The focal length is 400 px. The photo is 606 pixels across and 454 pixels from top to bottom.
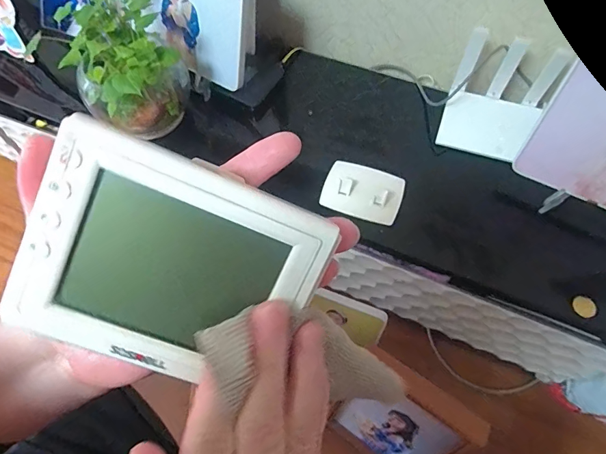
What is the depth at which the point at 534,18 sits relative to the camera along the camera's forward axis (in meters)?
0.621

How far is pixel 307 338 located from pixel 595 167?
589mm

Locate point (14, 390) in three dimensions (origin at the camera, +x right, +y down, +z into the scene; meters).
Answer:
(-0.161, 0.091, 0.223)

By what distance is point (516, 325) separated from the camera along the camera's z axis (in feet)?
2.054

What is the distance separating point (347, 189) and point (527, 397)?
61.2 cm

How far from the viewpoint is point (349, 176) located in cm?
65.2

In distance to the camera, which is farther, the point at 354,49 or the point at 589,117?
the point at 354,49

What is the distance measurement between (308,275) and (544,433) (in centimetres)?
90.1

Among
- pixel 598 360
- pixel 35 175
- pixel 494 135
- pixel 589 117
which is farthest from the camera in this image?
pixel 494 135

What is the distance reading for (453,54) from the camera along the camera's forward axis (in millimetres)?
734

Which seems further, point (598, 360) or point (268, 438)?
point (598, 360)

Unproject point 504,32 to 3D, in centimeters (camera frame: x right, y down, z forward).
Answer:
(33.1, -32.0, 65.7)

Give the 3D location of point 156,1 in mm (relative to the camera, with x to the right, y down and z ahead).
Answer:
(-243, -375, 666)

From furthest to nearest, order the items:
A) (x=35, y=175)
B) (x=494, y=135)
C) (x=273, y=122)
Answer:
1. (x=273, y=122)
2. (x=494, y=135)
3. (x=35, y=175)

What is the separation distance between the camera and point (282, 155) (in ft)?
0.580

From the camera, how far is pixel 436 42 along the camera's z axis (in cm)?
73.5

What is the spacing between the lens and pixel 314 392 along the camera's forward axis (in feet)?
0.567

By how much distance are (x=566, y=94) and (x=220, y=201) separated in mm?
571

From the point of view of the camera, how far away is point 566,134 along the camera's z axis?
0.565 m

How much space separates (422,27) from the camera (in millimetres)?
727

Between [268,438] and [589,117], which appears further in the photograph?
[589,117]

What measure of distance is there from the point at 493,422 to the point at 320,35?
0.889m

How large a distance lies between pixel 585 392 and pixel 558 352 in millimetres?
138
